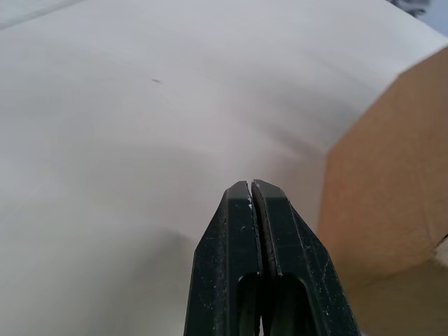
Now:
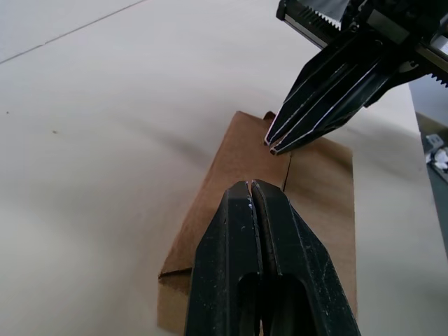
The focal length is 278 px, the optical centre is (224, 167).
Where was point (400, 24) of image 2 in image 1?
out of view
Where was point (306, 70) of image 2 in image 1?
moved
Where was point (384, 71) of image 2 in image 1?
moved
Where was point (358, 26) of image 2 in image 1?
out of view
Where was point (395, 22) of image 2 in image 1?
out of view
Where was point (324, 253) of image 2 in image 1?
on the gripper
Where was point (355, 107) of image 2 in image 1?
moved
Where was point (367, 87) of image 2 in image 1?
moved
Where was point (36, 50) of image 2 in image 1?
out of view
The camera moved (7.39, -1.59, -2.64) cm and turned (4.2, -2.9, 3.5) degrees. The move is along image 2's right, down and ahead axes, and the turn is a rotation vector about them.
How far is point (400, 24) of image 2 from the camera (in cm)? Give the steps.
Match in image 1: out of view, so can't triangulate
Depth by eye: about 11.3 cm
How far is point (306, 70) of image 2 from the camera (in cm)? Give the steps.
Match in image 1: it moved, so can't triangulate
Depth by eye: about 11.5 cm
